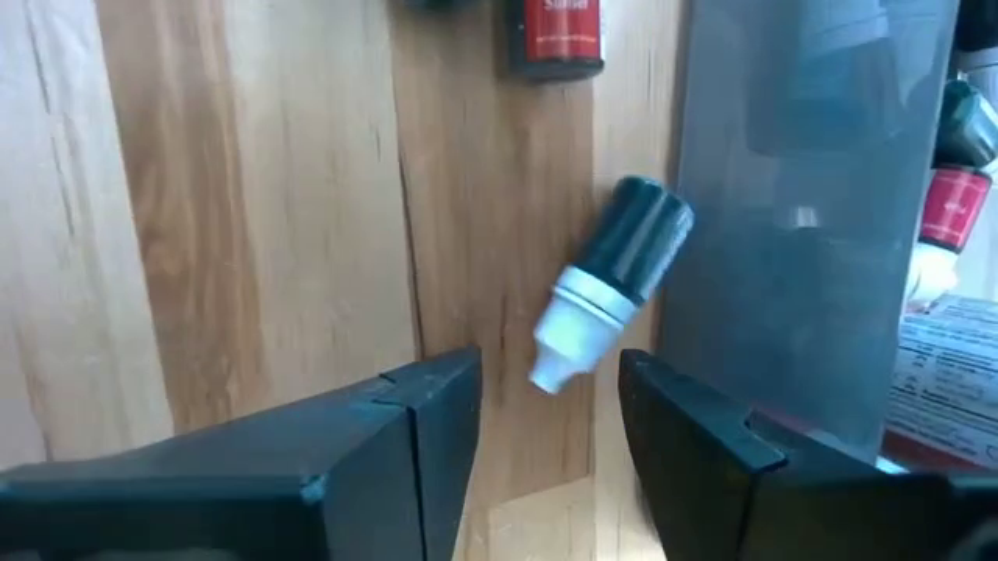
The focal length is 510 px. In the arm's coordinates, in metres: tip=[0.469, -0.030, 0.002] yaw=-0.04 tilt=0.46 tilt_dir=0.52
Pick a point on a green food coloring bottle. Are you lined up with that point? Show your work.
Green food coloring bottle: pixel (613, 278)
Going straight down, the gripper lands at: (544, 359)
Offset right in the picture ≈ 0.004 m
Offset up in the picture ≈ 0.021 m
Picture right, in the arm's axes = (cos(yaw), sin(yaw)) = (cos(-0.04), sin(-0.04)) = (0.999, -0.040)
Picture up, in the arm's axes = (-sin(yaw), cos(yaw)) = (0.040, 0.999)
Move = offset right × picture right + offset up × picture up = 0.004 × (0.999, -0.040) + 0.021 × (0.040, 0.999) = (0.005, 0.021) m
Target = tip + move = (0.469, -0.030) + (0.005, 0.021) = (0.474, -0.009) m
Length of the move = √(0.005² + 0.021²) = 0.022 m
Lined up (within 0.02 m)? 0.022 ≥ 0.02, so no
